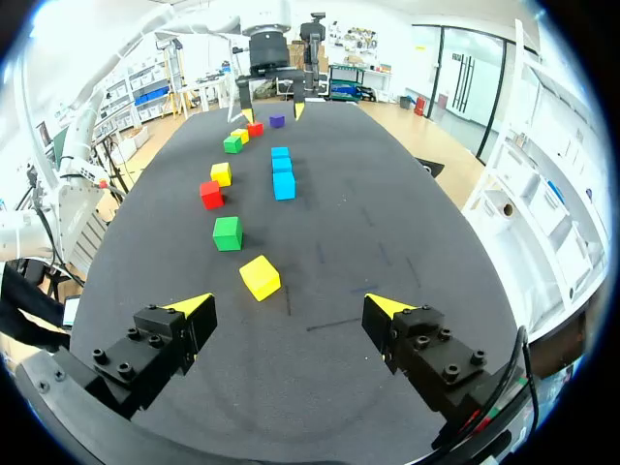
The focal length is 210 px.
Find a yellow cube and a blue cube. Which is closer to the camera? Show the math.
Yellow cube: at (262, 278), depth ≈ 19.1 cm
Blue cube: at (283, 179), depth ≈ 29.9 cm
Compare the depths: 19.1 < 29.9
Answer: yellow cube
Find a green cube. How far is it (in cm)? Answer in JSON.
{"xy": [227, 232], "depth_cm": 23.1}
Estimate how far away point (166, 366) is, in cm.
4.7
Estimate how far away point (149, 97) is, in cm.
304.8
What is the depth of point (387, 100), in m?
3.688
